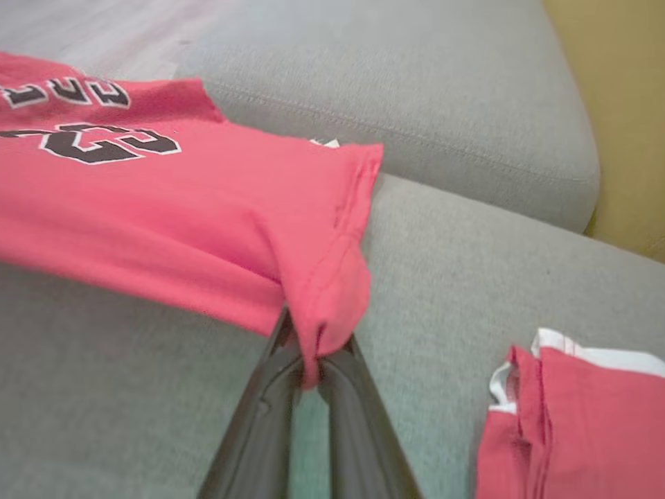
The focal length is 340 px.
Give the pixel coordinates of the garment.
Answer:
(106, 187)

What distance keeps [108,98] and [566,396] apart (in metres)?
0.330

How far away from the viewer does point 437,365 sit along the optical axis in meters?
0.170

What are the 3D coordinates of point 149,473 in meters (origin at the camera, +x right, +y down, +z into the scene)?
(-0.070, 0.086, 0.119)

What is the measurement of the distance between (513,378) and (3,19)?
175.6cm

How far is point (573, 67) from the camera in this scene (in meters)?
0.630

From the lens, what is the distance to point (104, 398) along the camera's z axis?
13.2 centimetres

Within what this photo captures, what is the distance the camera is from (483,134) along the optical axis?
39.3 centimetres

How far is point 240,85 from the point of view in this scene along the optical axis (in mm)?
400

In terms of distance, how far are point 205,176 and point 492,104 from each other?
1.196 ft

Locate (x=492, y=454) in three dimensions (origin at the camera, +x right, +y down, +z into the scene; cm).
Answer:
(6.6, 8.4, 13.8)

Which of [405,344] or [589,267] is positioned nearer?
[405,344]

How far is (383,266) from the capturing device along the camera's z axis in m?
0.207

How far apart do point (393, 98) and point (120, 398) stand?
1.266 ft

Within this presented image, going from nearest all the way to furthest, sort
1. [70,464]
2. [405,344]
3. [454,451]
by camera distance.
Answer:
1. [70,464]
2. [454,451]
3. [405,344]

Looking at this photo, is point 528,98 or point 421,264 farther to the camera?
point 528,98

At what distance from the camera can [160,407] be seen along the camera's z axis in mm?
134

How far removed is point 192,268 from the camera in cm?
12.0
